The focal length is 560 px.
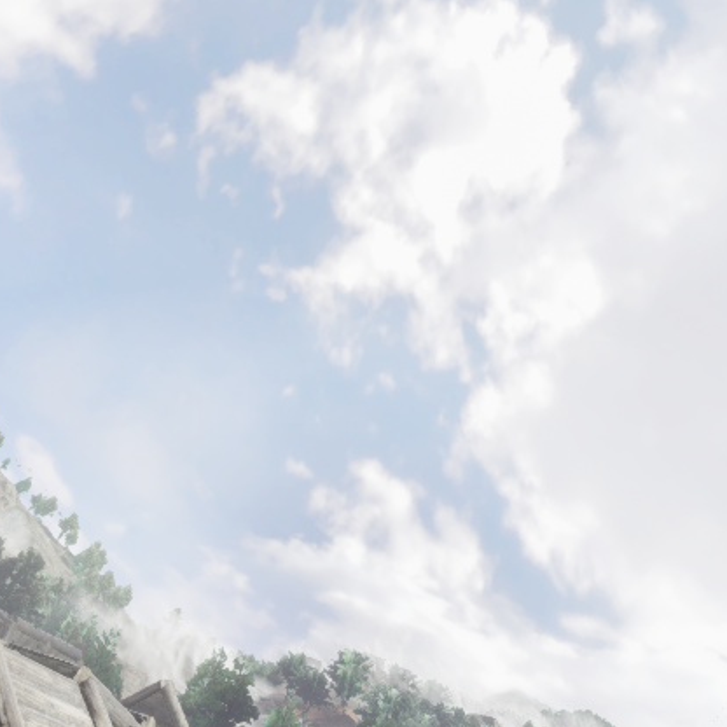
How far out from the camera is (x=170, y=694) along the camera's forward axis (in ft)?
61.0

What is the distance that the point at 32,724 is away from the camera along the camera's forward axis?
6.94 m

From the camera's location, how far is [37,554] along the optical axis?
7271 cm

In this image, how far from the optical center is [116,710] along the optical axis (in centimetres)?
955

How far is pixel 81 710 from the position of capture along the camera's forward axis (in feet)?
27.1

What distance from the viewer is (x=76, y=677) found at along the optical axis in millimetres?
8968

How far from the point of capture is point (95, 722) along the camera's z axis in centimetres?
830

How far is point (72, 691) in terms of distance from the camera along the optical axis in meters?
8.48

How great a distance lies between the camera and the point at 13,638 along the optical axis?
78.8 ft
